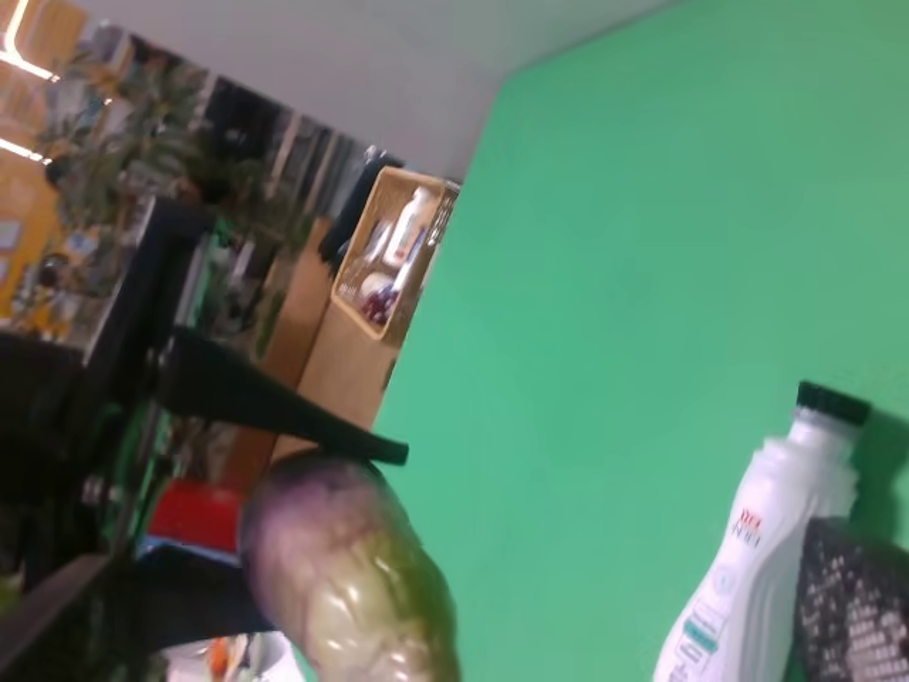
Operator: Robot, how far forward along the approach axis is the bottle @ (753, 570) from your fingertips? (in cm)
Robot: 16.8 centimetres
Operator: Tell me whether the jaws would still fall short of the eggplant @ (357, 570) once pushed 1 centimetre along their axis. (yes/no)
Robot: yes
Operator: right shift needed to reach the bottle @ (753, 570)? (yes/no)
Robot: yes
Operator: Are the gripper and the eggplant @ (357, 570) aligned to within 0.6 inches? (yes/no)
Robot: no
